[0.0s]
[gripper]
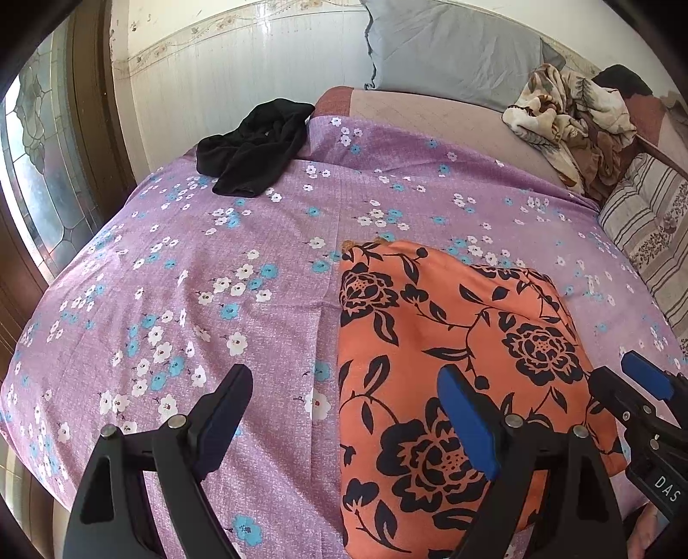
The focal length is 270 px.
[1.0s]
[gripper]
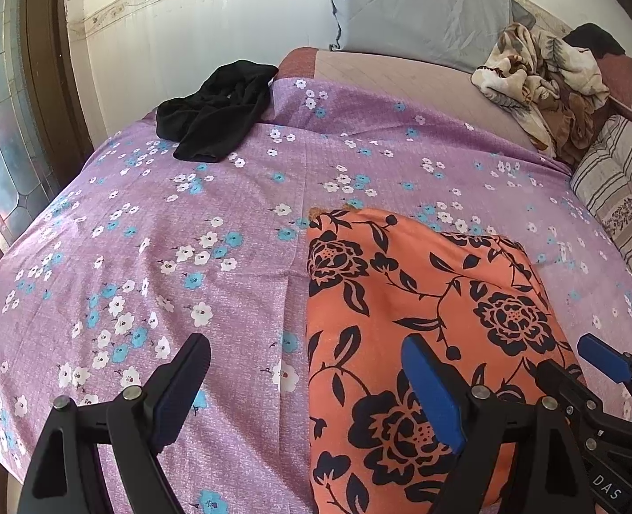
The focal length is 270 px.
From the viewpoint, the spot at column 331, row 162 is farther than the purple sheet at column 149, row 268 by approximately 19.9 cm.
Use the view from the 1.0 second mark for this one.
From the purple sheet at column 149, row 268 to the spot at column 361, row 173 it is 35.1 cm.
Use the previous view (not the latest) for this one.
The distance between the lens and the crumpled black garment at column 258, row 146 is 49.4 cm.
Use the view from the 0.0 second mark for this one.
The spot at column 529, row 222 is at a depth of 43.2 cm.
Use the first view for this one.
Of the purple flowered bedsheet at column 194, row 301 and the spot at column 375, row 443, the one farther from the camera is the purple flowered bedsheet at column 194, row 301.
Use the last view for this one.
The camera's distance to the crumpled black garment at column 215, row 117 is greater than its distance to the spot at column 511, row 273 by 27.6 cm.
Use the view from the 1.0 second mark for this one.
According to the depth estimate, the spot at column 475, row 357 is 15.5 cm from the camera.
